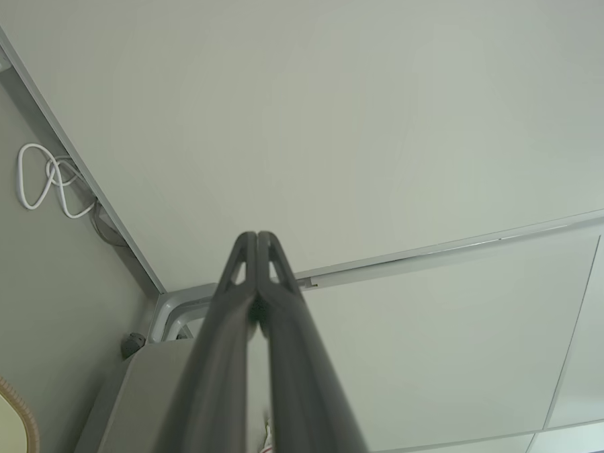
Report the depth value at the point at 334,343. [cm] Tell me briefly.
Estimated at 103.4 cm.
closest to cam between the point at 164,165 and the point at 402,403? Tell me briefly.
The point at 164,165.
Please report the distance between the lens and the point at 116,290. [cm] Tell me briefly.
Estimated at 79.9 cm.
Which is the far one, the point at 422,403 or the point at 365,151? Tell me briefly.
The point at 422,403 sits farther back.
